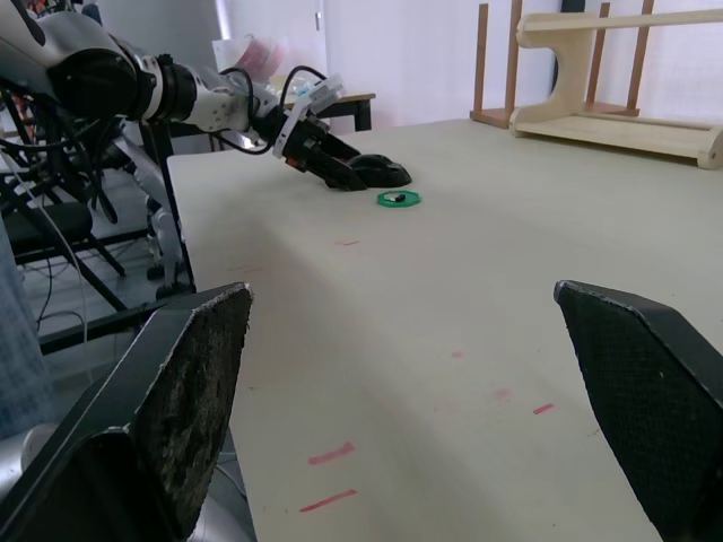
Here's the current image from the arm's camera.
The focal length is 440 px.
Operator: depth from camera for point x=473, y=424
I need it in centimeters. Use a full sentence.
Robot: Along the camera's viewing axis, point x=473, y=424 is 20.6 centimeters out.
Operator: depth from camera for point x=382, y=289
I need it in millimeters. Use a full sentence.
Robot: In this image, the depth of point x=382, y=289 is roughly 320 millimeters.
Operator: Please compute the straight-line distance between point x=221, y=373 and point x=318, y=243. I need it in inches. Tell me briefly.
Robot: Straight-line distance, point x=221, y=373 to point x=318, y=243: 12.9 inches.
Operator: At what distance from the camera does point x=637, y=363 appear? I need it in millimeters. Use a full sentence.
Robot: The depth of point x=637, y=363 is 73 millimeters.
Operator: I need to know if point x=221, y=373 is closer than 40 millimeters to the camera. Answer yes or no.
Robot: no
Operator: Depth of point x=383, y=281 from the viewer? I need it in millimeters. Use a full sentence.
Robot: Measured from the camera, point x=383, y=281 is 331 millimeters away.
